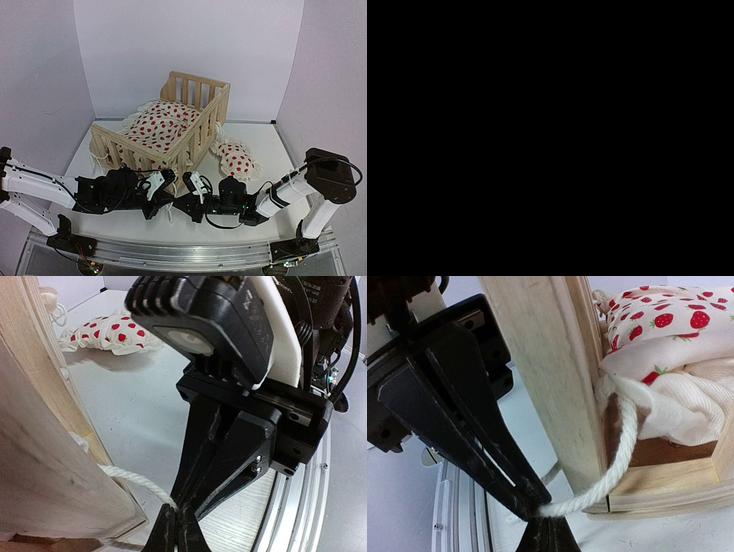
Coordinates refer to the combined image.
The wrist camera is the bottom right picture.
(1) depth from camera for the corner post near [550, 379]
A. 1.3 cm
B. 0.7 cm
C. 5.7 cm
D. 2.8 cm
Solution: C
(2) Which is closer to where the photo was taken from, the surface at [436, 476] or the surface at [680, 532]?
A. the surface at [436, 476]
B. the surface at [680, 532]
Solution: B
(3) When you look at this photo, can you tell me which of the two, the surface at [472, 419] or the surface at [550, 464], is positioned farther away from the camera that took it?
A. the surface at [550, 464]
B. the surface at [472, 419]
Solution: A
